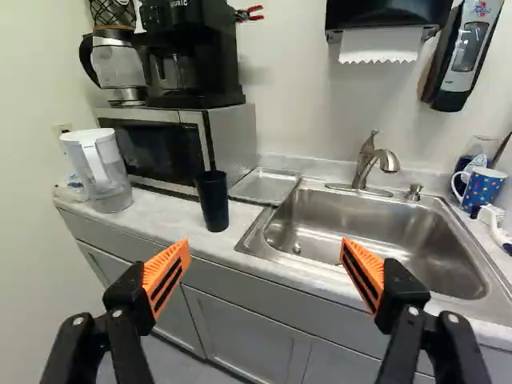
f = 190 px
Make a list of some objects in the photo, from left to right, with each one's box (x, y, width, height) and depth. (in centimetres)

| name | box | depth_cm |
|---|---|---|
| silver microwave | [95, 104, 163, 91] | 66.4 |
| black coffee maker | [134, 0, 128, 109] | 62.5 |
| black cup | [195, 170, 34, 63] | 49.2 |
| metal tray | [229, 167, 72, 39] | 83.5 |
| stainless steel sink | [235, 179, 277, 146] | 86.2 |
| black paper towel dispenser | [326, 0, 127, 42] | 49.1 |
| brushed metal faucet | [351, 130, 49, 60] | 71.3 |

